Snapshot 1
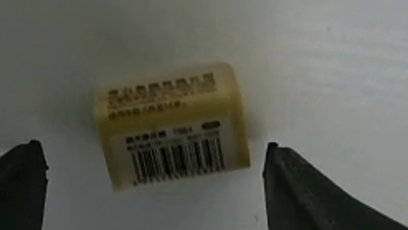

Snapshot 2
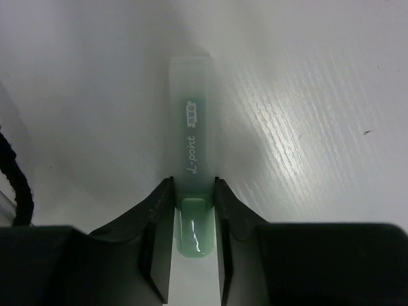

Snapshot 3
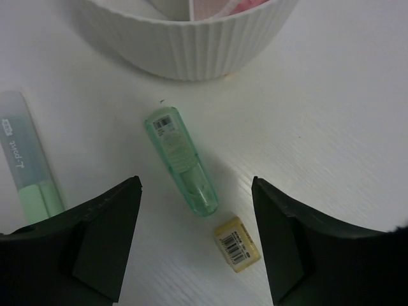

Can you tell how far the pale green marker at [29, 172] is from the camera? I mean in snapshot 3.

18.6 centimeters from the camera.

